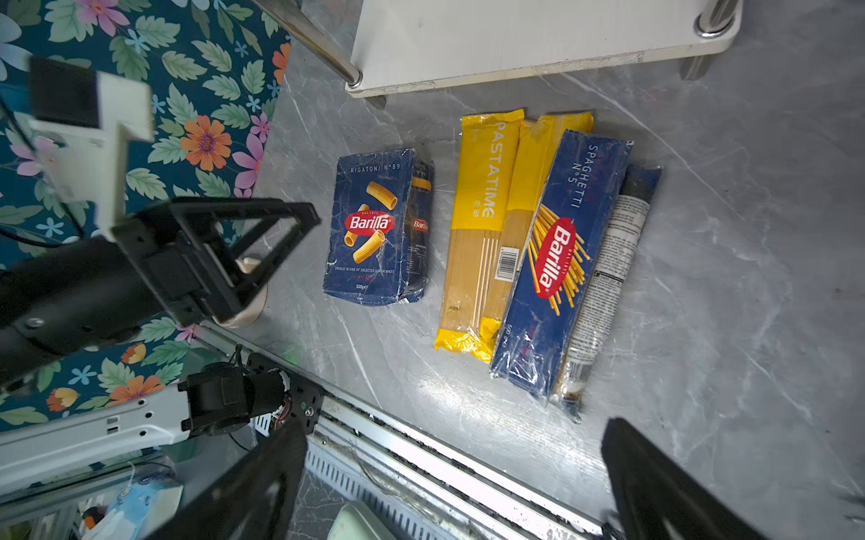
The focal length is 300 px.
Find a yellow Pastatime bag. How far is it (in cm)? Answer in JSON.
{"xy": [491, 132], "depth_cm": 41.8}
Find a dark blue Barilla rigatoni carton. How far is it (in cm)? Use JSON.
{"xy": [383, 194], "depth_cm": 43.8}
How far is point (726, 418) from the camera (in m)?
0.293
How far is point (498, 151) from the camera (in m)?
0.408
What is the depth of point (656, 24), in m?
0.311
